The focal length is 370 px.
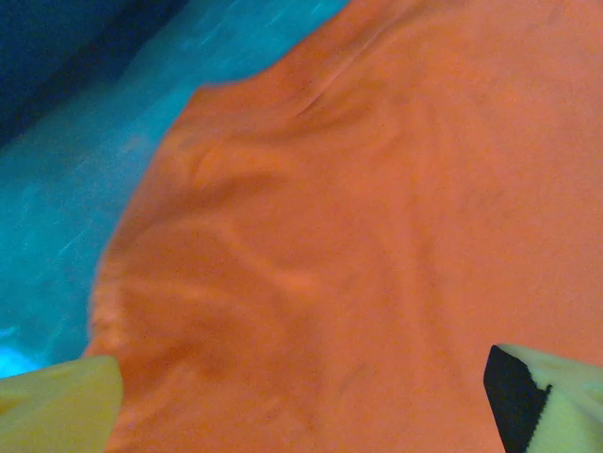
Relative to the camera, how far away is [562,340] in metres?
0.238

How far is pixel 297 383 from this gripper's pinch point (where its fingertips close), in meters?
0.107

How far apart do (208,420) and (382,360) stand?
9.5 centimetres

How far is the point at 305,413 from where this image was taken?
19.1cm

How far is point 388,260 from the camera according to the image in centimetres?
20.4

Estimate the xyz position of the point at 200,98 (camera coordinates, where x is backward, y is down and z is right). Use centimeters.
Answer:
(-17.7, -6.2, -4.6)

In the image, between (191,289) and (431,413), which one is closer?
(191,289)

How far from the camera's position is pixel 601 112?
0.247 metres

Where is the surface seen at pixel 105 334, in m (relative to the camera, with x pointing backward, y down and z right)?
(-0.166, 0.048, -0.086)

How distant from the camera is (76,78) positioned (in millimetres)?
163

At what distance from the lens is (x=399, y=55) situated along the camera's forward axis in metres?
0.206

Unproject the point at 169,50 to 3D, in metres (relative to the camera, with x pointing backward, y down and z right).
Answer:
(-0.173, -0.083, -0.060)

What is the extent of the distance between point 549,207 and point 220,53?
0.219 meters

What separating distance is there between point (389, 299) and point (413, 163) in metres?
0.077

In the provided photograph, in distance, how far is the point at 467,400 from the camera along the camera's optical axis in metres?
0.218

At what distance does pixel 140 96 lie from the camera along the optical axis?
17.0cm

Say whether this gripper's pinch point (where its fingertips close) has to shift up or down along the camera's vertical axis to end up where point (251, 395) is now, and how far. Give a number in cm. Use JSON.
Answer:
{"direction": "down", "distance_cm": 4.9}

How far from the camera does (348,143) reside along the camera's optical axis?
19.7 centimetres

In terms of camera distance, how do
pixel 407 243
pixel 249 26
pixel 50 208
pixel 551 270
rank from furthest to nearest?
pixel 551 270
pixel 407 243
pixel 249 26
pixel 50 208

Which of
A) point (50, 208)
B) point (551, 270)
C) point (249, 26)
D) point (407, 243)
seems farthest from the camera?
point (551, 270)

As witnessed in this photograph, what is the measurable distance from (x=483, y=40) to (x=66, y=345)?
27.7 cm

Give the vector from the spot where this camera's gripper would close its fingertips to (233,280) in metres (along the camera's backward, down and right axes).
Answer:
(-0.087, -0.009, -0.032)

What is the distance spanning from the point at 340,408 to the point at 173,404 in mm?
85

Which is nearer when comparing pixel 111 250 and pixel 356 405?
pixel 111 250

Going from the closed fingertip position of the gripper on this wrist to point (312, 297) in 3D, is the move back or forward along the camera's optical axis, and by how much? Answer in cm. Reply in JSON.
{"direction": "forward", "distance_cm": 9.8}

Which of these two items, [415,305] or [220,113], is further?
[415,305]

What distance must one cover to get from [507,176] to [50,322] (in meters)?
0.256
